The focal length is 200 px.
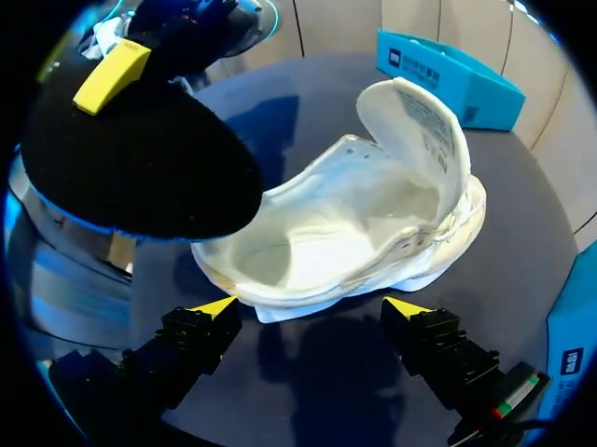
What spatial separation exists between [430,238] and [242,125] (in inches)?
15.19

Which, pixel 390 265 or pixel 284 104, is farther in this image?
pixel 284 104

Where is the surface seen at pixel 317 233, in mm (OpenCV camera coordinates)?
(5, 3, 166)

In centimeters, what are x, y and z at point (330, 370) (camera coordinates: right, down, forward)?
(1.8, 13.5, 15.2)

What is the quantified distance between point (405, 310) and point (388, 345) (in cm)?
10.0

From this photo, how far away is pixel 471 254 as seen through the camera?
180 mm

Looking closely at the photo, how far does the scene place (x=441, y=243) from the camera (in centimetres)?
13.7

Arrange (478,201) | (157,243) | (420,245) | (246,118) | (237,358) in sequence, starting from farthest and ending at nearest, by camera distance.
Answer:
(246,118) → (157,243) → (237,358) → (478,201) → (420,245)

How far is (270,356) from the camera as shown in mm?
163

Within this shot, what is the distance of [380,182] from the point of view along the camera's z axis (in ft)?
0.43

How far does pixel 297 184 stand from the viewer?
140mm

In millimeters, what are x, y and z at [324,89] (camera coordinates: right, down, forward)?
(29, -327, 376)

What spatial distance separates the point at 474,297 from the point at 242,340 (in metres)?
0.26

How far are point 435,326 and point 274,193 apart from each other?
129mm

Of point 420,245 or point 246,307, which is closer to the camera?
point 420,245

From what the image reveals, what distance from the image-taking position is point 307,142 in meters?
0.29

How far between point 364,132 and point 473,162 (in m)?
0.20

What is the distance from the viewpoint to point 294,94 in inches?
14.92

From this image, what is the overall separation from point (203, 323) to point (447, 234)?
137 mm

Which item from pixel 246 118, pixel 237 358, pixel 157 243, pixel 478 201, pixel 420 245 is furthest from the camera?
pixel 246 118

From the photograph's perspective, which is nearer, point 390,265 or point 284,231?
point 390,265

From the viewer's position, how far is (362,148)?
0.378 ft

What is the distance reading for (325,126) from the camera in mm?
304
